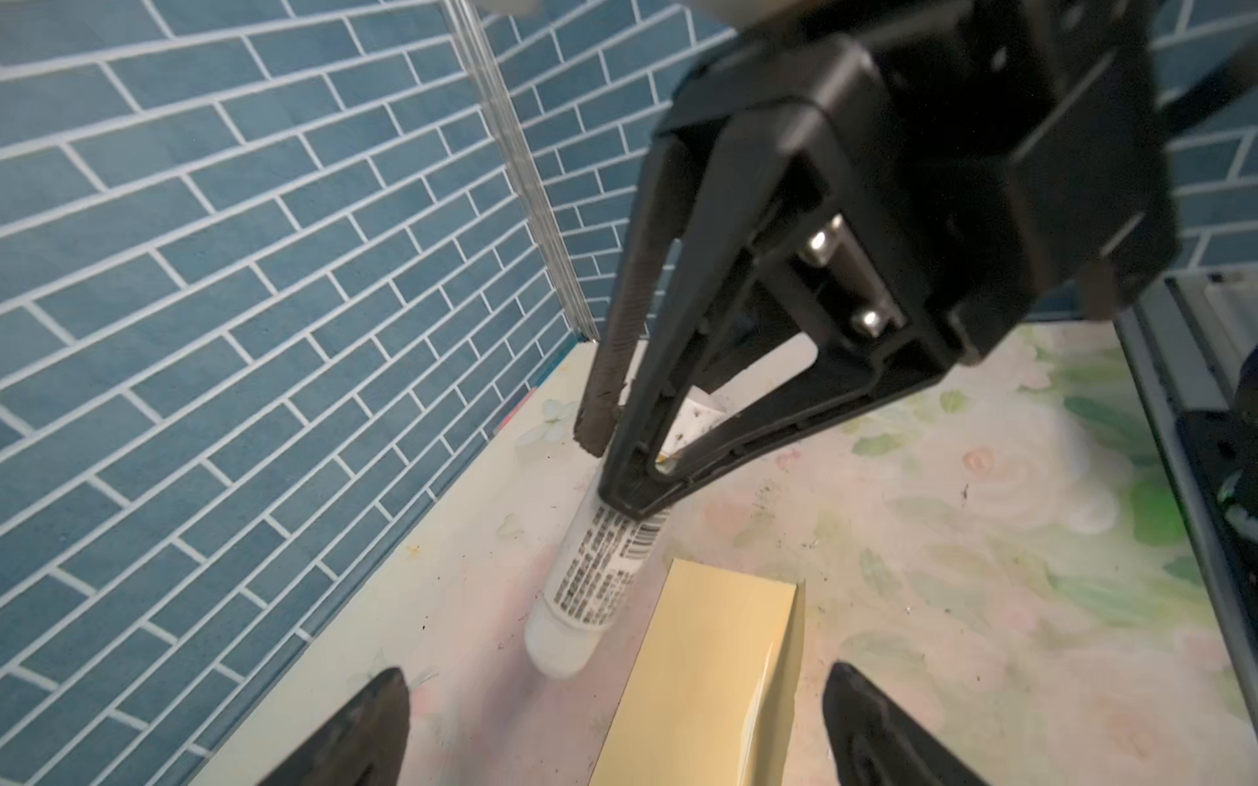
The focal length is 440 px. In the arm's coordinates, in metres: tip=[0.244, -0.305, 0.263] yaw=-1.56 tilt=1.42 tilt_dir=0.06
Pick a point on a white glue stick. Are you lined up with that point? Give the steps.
White glue stick: pixel (605, 549)
Where the gripper would land if lowered straight down: below the picture
Offset right in the picture ≈ -0.001 m
Offset up in the picture ≈ 0.033 m
Picture right, in the arm's axes = (cos(yaw), sin(yaw)) = (cos(-1.56), sin(-1.56)) = (0.011, -1.000)
Picture up, in the arm's axes = (-sin(yaw), cos(yaw)) = (1.000, 0.011)
Move = offset right * picture right + offset up * picture up = -0.001 * (0.011, -1.000) + 0.033 * (1.000, 0.011) = (0.033, 0.001) m
Target = tip + move = (0.244, -0.305) + (0.033, 0.001) = (0.277, -0.304) m
Length of the move = sqrt(0.033^2 + 0.001^2) = 0.033 m
Lined up (within 0.02 m)? 0.033 >= 0.02, so no
